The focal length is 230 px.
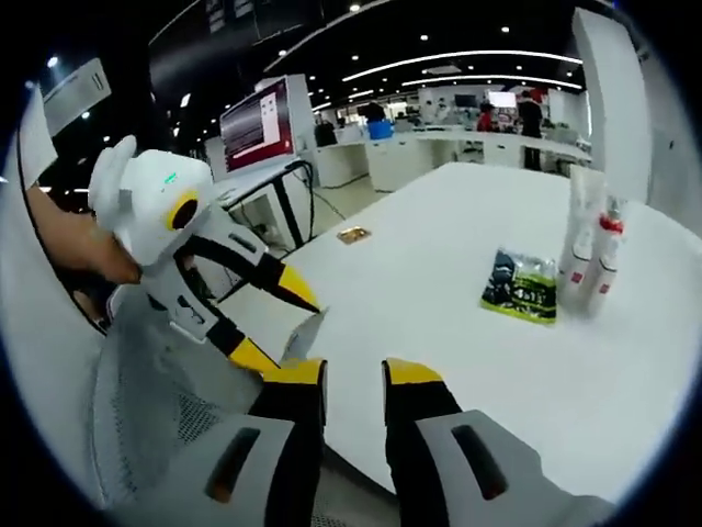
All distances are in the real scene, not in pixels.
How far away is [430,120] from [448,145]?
264.7cm

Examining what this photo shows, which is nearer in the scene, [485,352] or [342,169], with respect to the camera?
[485,352]

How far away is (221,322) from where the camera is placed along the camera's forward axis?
0.476ft

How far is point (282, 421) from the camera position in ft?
0.20

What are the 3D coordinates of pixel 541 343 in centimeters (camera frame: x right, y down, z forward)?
(23.1, 10.3, 20.1)

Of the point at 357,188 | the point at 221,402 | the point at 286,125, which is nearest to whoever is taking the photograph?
the point at 221,402

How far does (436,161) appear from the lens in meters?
2.86

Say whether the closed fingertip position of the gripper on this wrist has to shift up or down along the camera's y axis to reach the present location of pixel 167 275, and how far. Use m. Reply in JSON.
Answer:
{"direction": "up", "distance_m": 0.044}

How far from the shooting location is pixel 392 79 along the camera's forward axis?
4.92m

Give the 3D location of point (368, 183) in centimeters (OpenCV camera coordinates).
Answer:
(24.2, -123.3, 366.7)

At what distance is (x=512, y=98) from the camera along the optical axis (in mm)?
3027

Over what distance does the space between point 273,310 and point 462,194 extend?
0.61m

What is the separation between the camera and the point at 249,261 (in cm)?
17.8

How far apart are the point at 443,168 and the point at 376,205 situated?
0.52 meters

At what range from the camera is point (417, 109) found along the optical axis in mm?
5014

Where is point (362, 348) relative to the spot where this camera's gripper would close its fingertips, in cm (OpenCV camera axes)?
(0.0, 5.5, 14.5)

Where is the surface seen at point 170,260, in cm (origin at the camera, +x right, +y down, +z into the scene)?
(-13.2, 0.1, 13.0)

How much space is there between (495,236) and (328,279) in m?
0.35

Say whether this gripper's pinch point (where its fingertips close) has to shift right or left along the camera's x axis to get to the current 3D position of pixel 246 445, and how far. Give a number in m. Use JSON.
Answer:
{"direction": "left", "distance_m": 0.044}

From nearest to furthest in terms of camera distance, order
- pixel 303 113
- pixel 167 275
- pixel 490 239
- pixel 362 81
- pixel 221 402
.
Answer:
pixel 167 275, pixel 221 402, pixel 490 239, pixel 303 113, pixel 362 81

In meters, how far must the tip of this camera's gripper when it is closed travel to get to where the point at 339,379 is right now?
0.14

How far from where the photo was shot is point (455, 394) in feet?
0.63

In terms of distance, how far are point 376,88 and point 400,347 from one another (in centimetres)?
688.5

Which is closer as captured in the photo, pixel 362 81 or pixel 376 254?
pixel 376 254

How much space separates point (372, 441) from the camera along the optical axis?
17.1 cm

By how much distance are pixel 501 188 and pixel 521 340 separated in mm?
620
